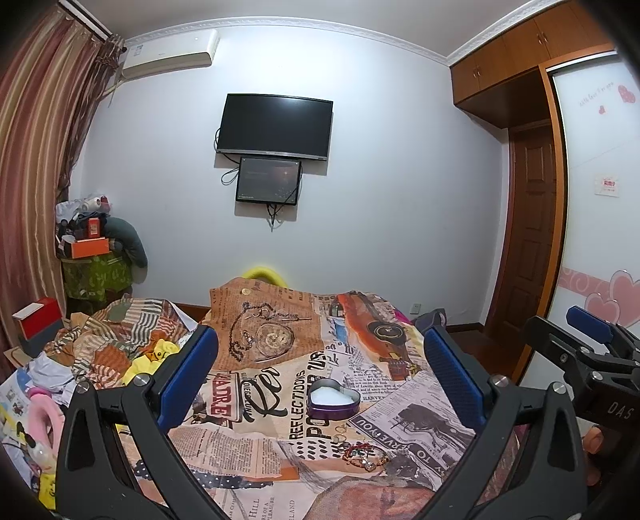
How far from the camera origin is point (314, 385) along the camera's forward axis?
443mm

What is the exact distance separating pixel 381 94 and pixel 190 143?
1.445m

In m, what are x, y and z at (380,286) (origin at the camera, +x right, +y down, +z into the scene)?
(0.452, 0.215, 1.814)

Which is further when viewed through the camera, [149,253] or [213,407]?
[149,253]

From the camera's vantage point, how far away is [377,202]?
66.34 inches

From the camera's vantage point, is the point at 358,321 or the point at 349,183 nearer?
the point at 358,321

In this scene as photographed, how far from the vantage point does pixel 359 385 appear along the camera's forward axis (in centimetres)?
48.6

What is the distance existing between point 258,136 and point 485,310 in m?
2.491

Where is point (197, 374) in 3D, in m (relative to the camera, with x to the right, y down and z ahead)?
(-0.052, 0.049, 0.085)

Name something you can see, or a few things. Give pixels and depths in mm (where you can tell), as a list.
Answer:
- wooden door (533,224)
- purple heart-shaped tin (333,403): 398 mm
- beaded bracelet (365,456)
- wall TV (275,126): 1420 mm
- newspaper-print bedspread (256,408): 397 mm
- cluttered stand (96,259)

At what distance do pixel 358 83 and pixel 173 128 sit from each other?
1.398m

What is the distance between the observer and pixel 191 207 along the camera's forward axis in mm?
1495

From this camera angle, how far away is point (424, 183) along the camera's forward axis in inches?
67.36

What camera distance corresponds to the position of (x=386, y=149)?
162.4cm

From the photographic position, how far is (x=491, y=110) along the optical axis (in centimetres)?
144.3

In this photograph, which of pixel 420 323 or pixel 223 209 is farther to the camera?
pixel 420 323

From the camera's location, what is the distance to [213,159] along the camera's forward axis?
4.799 feet

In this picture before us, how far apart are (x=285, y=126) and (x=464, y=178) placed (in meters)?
1.499
